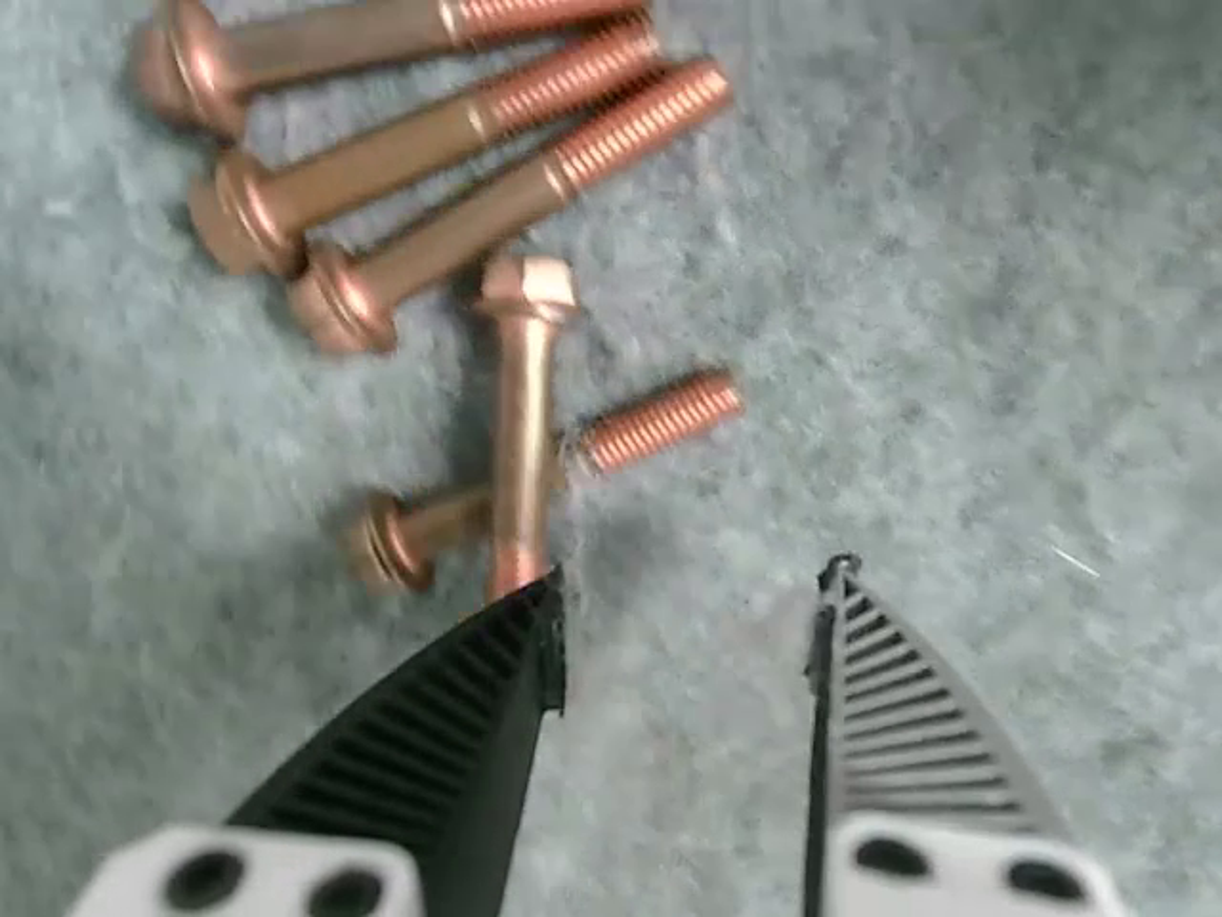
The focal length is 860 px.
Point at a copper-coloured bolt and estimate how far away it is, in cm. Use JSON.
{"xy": [346, 297], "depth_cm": 13.6}
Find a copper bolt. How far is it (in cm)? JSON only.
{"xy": [201, 71], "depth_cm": 12.6}
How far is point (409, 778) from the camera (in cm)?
8.9
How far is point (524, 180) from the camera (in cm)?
13.2
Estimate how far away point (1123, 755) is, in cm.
17.5
